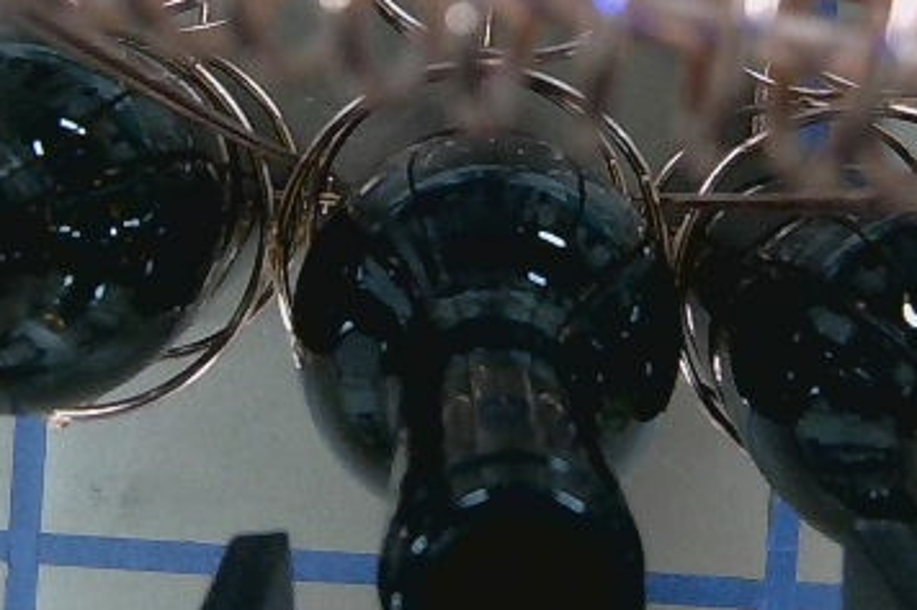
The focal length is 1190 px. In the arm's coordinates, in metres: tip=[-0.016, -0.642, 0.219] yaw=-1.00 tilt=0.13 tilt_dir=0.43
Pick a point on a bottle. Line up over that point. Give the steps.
Bottle: pixel (1, 227)
Spot straight below the gripper: (564, 578)
Gap right in the picture ≈ -0.078 m
Gap up in the picture ≈ 0.048 m
Picture right, in the arm's axes = (cos(yaw), sin(yaw)) = (cos(-1.00), sin(-1.00)) = (0.540, -0.841)
Picture up, in the arm's axes = (-sin(yaw), cos(yaw)) = (0.841, 0.540)
Move = gap right × picture right + gap up × picture up = -0.078 × (0.540, -0.841) + 0.048 × (0.841, 0.540) = (-0.002, 0.092) m
Target = tip + move = (-0.016, -0.642) + (-0.002, 0.092) = (-0.018, -0.550) m
Length of the move = √((-0.002)² + 0.092²) = 0.092 m
Already lined up (within 0.02 m)? 0.092 ≥ 0.02, so no
